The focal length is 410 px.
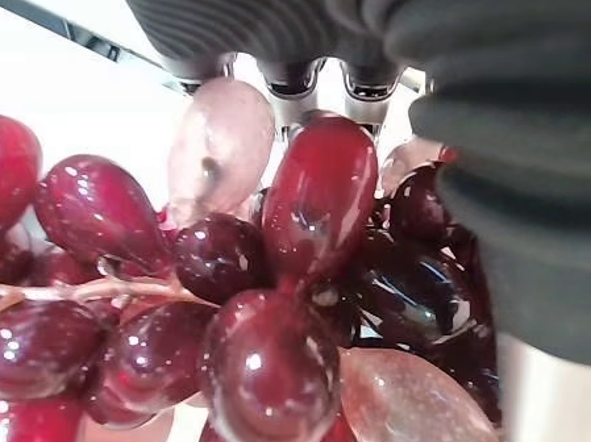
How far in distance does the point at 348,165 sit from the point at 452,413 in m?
0.05

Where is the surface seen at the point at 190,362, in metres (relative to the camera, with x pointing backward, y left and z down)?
(-0.086, 0.022, 0.030)

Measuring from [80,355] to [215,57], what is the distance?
0.235 feet

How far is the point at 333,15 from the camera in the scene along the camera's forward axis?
0.228 feet

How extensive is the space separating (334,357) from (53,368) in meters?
0.06

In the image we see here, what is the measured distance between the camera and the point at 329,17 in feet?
0.24

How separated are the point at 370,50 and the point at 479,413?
0.08m

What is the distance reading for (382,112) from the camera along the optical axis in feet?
0.43

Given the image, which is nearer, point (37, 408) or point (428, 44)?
point (428, 44)

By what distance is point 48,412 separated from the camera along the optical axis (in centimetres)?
9.1

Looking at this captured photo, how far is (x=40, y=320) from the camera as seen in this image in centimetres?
9.1

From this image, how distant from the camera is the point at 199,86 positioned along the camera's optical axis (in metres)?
0.11

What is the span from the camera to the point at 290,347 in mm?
72

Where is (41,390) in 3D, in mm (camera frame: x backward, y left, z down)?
(-88, 54, 36)

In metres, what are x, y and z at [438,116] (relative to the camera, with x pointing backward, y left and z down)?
(-0.062, -0.021, -0.015)

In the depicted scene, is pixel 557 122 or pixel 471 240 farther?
pixel 471 240

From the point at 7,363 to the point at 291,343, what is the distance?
0.191 ft

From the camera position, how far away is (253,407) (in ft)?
0.23

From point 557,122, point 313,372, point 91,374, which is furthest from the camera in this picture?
point 91,374

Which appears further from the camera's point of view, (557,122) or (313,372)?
(313,372)

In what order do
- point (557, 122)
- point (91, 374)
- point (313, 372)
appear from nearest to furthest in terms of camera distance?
point (557, 122) < point (313, 372) < point (91, 374)

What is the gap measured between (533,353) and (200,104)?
94 mm

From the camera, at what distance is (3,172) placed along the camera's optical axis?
0.333ft
